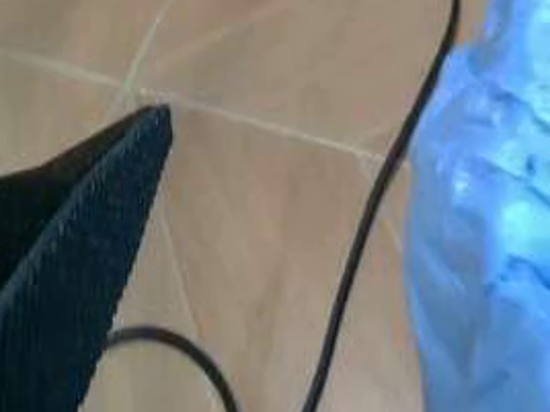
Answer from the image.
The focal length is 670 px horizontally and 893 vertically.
> How much farther away does pixel (13, 54) sit than pixel (337, 117)? Answer in cm. Just the number.
10.3
> What's the range from the camera to pixel (503, 177)? Answer in cm. Just the number.
18.1
> Is pixel (276, 113) less than 120 cm away from where the picture was taken? Return a boolean.
true
> How far back from the lens is pixel (101, 89)? Answer in cm. Just the number.
54.6
> What's the camera's distance to pixel (52, 31)? Answer in cm. Just the number.
58.8
> How far back from the lens is pixel (366, 318)? Answer in cm. Just the number.
42.5
> Kindly provide the distance between pixel (101, 89) and pixel (52, 31). Answer in cm. Just the number.
7.8
> What's the distance between pixel (503, 177) and pixel (366, 318)? Answer in cm. Just the number.
25.1
